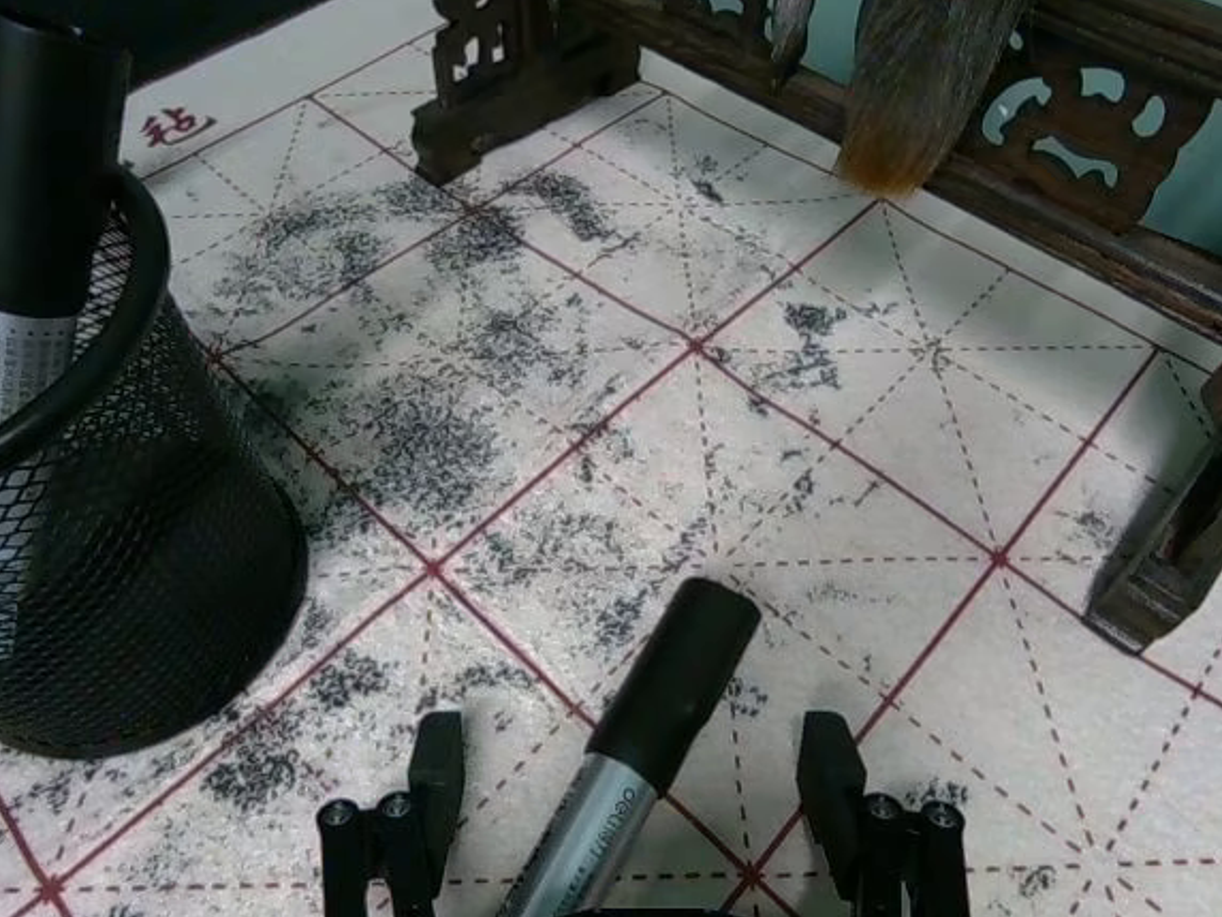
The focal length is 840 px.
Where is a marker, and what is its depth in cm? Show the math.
Location: (671, 691)
Opposite edges: (589, 744), (667, 788)
Span in pixels = sqrt((667 - 589)**2 + (788 - 744)**2) = 90 px
Real span ~ 1.8 cm
Depth = focal length * real span / span in pixels = 840 * 1.8 / 90 = 16.8 cm
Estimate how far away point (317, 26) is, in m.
0.352
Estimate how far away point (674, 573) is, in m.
0.206
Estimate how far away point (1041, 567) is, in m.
0.206
